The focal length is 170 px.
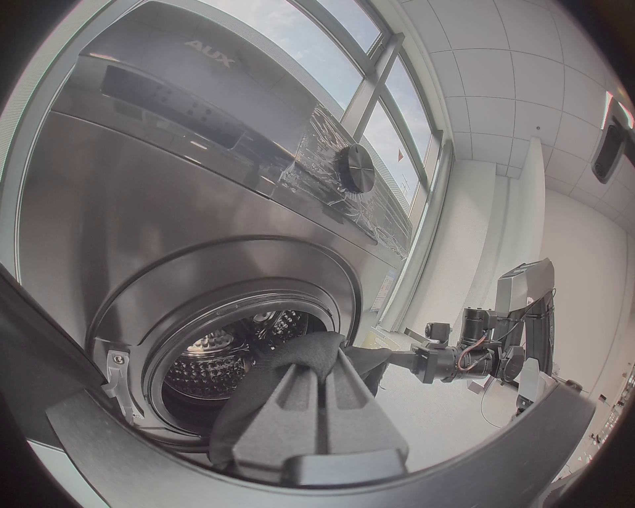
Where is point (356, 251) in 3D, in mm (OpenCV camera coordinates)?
(59, -4, 256)

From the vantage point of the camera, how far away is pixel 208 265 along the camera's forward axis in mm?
133

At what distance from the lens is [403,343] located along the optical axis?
1.83 m

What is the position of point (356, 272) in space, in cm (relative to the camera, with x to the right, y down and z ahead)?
(6.3, 3.0, 27.6)

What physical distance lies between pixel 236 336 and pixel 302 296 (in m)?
0.45

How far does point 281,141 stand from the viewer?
12.4 cm

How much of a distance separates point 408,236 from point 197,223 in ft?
1.37

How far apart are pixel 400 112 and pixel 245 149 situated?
1.80 meters

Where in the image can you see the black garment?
(310, 355)

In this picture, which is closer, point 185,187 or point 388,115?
point 185,187

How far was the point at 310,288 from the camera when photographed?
0.760 ft

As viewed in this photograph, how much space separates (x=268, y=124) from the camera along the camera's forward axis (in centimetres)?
11.3

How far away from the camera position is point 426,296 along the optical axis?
2.04 m

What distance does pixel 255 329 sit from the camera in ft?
1.85

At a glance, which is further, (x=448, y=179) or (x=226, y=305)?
(x=448, y=179)

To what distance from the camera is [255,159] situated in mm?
122

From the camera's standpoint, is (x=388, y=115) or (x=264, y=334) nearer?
(x=264, y=334)

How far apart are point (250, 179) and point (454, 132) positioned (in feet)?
9.91
